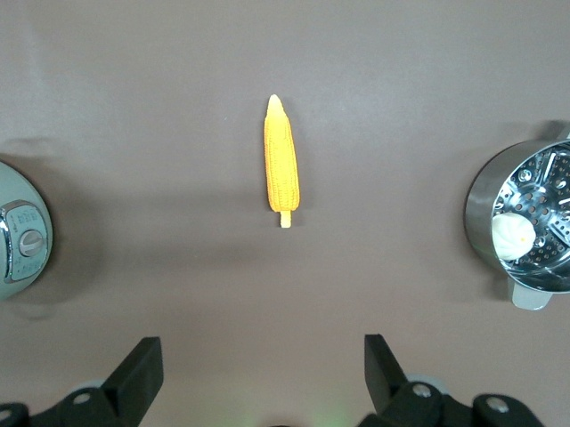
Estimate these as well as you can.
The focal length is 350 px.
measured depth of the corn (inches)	20.8
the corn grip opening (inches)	2.0
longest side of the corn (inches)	8.3
